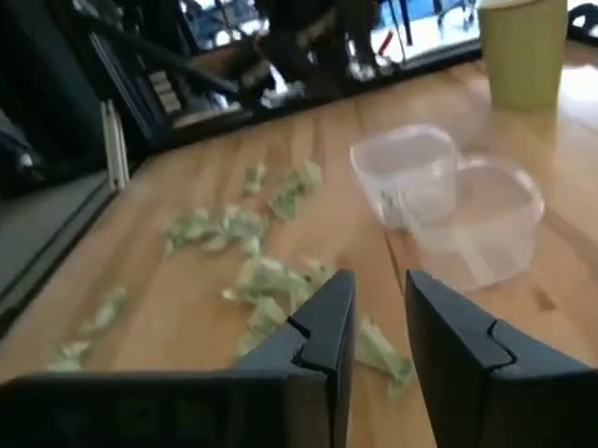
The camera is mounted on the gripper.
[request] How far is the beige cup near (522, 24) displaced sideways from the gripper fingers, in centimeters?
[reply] 16.6 centimeters right to line up with the beige cup near (522, 24).
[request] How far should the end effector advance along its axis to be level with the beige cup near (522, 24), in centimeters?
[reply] Approx. 36.5 centimeters.
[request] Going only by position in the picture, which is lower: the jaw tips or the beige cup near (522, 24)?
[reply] In the picture, the jaw tips appear lower than the beige cup near (522, 24).
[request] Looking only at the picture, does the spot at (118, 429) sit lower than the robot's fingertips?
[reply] Yes.
